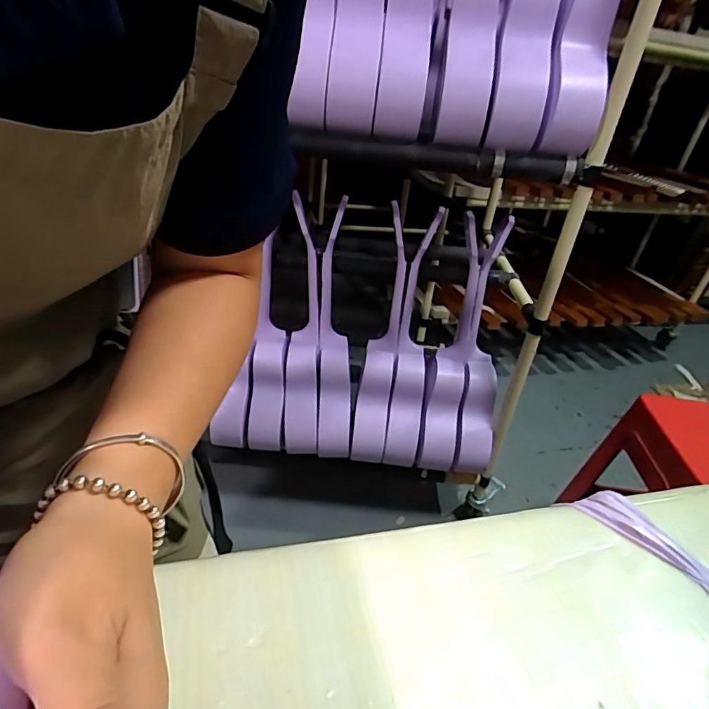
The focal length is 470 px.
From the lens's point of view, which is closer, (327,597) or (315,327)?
(327,597)

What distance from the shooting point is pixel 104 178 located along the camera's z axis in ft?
0.566

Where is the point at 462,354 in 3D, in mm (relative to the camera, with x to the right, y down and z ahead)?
(240, 1, 1042)

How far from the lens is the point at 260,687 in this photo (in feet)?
0.707

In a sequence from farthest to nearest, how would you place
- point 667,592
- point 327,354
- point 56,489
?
point 327,354 → point 667,592 → point 56,489

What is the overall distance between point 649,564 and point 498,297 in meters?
1.420

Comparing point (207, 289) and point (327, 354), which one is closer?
point (207, 289)

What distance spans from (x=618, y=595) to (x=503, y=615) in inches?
2.85

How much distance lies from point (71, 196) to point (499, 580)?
0.931 ft

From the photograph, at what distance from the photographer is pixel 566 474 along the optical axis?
1350 mm

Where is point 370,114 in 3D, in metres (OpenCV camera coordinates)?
(0.025, -0.360, 0.709)

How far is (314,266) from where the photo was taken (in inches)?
41.10

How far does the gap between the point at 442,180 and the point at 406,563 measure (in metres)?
1.374

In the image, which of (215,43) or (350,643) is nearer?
(215,43)

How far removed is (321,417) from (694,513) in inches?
30.55

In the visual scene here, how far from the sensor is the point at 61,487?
17.6cm

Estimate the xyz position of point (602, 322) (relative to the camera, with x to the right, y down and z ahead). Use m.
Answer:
(0.930, -0.120, 1.767)

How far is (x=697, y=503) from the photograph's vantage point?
33.5 centimetres

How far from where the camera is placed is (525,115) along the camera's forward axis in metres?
0.709

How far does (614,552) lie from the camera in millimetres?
303

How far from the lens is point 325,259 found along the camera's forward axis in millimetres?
1032

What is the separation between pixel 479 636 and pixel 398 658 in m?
0.046

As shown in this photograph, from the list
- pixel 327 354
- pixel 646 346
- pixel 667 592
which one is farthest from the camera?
pixel 646 346
